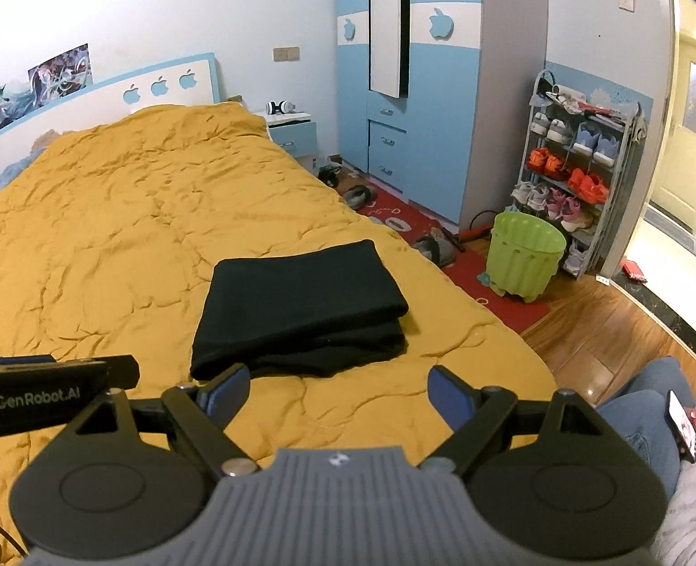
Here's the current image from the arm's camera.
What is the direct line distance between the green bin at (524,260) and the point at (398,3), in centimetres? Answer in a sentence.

The segment joining the green bin at (524,260) and the point at (398,3) has a length of 131.2 centimetres.

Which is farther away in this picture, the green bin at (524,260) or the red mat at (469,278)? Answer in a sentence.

Of the pair the green bin at (524,260) and the red mat at (469,278), the one farther out is the red mat.

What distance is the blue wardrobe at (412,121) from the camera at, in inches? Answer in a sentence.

The range from the camera to the blue wardrobe at (412,121) is 61.1 inches.

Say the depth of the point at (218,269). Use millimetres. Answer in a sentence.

The z-distance from the camera to the point at (218,269) is 459 millimetres.

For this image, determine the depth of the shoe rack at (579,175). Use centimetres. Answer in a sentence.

From the viewpoint of this photo, the shoe rack at (579,175) is 116.6 centimetres away.

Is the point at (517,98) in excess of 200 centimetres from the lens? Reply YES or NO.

NO

